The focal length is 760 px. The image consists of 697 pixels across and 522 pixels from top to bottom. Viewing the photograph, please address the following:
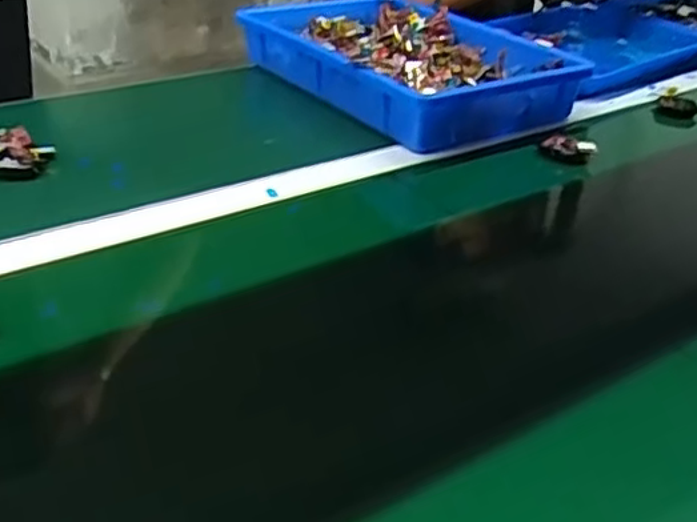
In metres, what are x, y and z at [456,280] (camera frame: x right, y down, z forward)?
(0.213, 0.038, 1.505)

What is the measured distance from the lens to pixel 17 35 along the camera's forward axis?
38.08 inches

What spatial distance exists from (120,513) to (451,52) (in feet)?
3.544

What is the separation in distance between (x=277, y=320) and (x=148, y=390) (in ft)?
0.949

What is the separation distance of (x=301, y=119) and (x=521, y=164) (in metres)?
0.291

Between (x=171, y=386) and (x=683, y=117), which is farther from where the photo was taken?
(x=171, y=386)

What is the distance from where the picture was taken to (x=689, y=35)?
106.8 centimetres

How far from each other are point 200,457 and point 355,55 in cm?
95.3

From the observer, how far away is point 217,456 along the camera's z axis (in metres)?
1.517

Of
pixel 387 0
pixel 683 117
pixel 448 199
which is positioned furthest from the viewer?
pixel 387 0

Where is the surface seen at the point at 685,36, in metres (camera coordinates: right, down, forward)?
(0.469, -0.312, 1.069)

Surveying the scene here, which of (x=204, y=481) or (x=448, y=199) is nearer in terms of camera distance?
(x=448, y=199)

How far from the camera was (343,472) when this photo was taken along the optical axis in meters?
1.527

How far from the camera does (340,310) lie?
4.949ft

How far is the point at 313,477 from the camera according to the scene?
5.012 ft

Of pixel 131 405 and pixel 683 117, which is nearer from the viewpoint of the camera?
pixel 683 117

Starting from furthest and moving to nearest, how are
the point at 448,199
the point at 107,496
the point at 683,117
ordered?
the point at 107,496, the point at 683,117, the point at 448,199

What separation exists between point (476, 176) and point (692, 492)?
38.5 cm

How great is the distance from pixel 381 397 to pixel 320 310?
21.0 cm

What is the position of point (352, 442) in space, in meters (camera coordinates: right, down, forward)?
(0.008, 0.364, 1.520)

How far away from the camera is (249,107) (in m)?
0.948

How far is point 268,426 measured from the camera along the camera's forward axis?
1.528 m

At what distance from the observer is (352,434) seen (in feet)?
5.002
